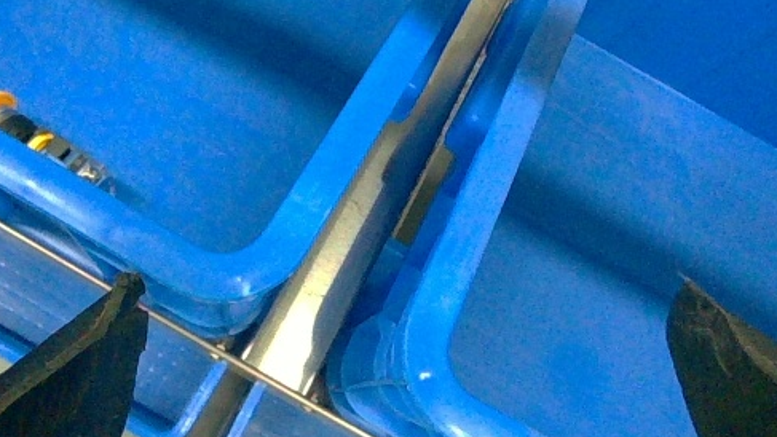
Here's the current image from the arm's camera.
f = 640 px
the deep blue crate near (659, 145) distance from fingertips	41.5cm
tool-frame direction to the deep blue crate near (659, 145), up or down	down
